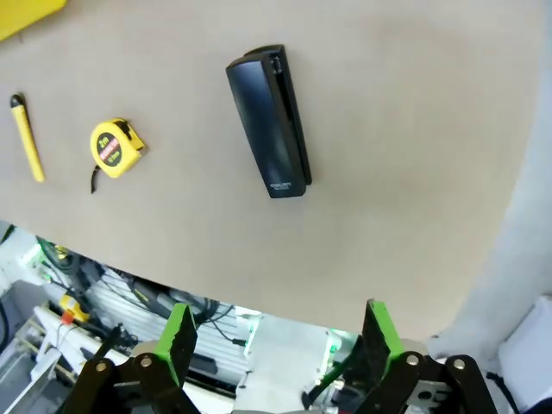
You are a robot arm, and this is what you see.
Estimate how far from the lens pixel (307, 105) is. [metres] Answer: 0.241
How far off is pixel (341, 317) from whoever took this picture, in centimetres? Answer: 34.4
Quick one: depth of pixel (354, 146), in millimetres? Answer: 246
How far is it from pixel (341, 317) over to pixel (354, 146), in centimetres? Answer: 20.1
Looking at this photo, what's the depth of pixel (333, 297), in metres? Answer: 0.332
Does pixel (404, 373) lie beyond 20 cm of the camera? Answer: Nope
